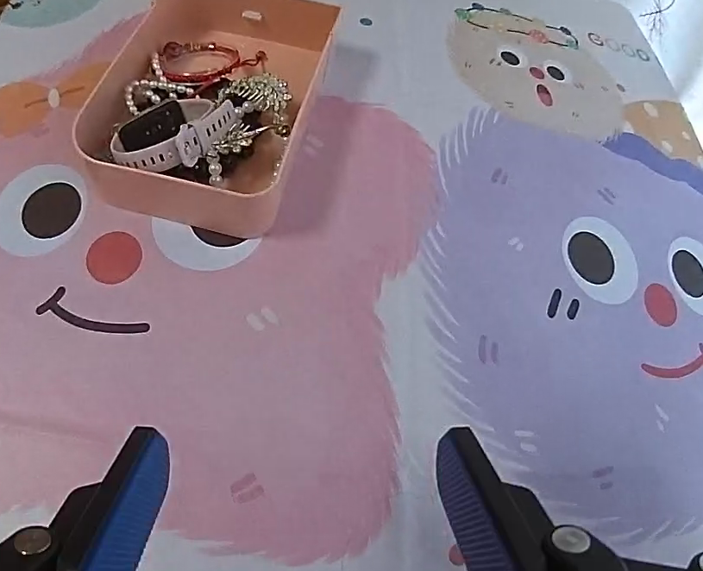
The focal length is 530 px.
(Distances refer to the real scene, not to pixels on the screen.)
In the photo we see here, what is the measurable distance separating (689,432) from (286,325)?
28.6 centimetres

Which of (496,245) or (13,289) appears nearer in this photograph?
(13,289)

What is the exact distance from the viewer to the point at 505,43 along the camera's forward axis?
43.5 cm

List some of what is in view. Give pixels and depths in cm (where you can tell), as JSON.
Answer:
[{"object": "white-strapped smartwatch", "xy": [168, 133]}, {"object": "shallow pink plastic tray", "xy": [190, 197], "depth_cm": 28.1}]

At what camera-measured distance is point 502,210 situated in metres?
0.351

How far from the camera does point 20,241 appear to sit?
0.285 metres

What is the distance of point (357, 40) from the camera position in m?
0.400

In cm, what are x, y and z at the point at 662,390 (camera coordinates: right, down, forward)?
(21.5, 7.0, 31.8)

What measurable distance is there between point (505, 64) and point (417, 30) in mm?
81

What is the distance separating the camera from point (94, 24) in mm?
370

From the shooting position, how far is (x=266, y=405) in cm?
27.3

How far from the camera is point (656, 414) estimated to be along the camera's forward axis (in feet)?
1.017

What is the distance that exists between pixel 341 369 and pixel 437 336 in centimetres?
6.0

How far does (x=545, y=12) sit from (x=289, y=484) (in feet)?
1.637

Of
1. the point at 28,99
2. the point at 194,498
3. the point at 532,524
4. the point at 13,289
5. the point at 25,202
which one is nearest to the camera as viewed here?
the point at 532,524

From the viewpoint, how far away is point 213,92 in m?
0.335

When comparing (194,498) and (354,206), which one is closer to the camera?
(194,498)

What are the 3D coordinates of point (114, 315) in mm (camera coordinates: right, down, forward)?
(-132, 16, 277)
